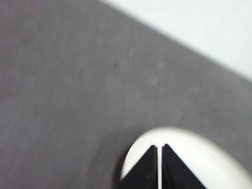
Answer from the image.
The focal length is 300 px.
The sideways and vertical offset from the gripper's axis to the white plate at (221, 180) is 7.8 centimetres to the right and 18.3 centimetres down.
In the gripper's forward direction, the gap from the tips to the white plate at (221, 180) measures 21.2 centimetres.
